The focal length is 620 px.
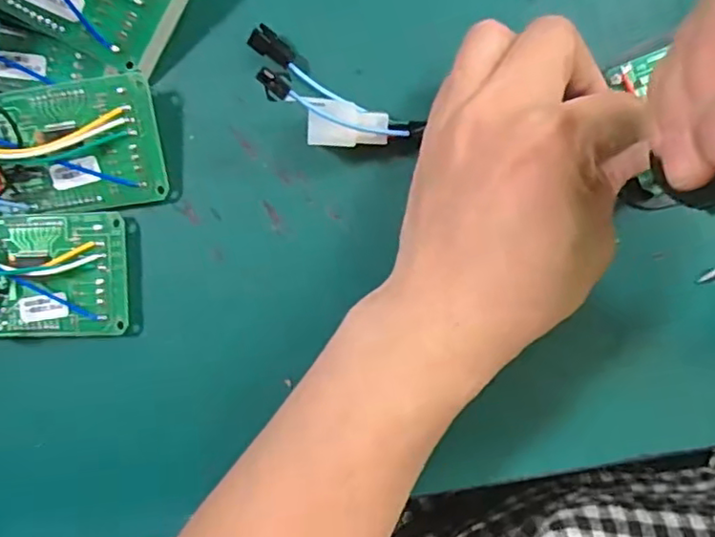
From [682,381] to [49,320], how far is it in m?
0.248

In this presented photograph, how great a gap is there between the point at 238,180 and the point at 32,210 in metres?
0.083

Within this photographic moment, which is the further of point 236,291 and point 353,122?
point 236,291

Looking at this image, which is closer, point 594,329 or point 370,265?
point 594,329

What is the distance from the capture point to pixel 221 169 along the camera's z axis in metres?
0.248

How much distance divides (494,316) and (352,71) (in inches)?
4.56

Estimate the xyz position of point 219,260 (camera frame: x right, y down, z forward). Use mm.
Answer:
(-56, -3, 247)

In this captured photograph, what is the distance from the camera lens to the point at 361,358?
0.196 metres

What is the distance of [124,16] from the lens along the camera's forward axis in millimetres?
231

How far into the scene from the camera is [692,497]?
0.303 meters

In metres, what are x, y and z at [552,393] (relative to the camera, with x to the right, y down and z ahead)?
(0.071, 0.045, 0.226)

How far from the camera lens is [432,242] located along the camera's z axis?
0.194m

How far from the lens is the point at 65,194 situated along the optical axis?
0.808 feet

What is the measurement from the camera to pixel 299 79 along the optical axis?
24.0cm

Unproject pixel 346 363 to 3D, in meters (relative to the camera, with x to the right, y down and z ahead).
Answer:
(-0.003, 0.031, 0.199)

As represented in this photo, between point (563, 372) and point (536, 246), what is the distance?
0.068 meters

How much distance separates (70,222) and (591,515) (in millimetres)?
250

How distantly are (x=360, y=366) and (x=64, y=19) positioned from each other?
165 mm

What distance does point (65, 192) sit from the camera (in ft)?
0.808

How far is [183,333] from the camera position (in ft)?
0.848
